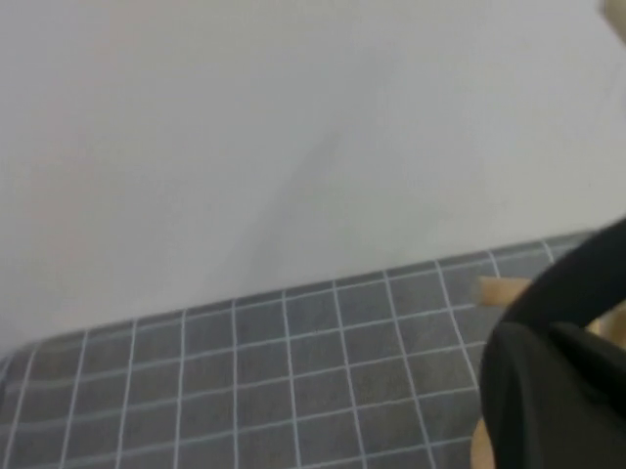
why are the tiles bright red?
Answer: the tiles aren't red, they're dark grey with lighter lines between them.
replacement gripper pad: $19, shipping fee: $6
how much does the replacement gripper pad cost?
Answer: $19
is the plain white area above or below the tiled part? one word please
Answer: above
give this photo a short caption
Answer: grey tiles below a plain white wall
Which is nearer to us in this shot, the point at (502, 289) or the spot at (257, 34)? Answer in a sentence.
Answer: When the point at (502, 289) and the spot at (257, 34) are compared by distance to the camera, the closer is the point at (502, 289).
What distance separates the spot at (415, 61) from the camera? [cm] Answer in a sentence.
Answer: The distance from the camera to the spot at (415, 61) is 45.4 centimeters.
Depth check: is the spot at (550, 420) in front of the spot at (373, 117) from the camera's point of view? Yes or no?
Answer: yes
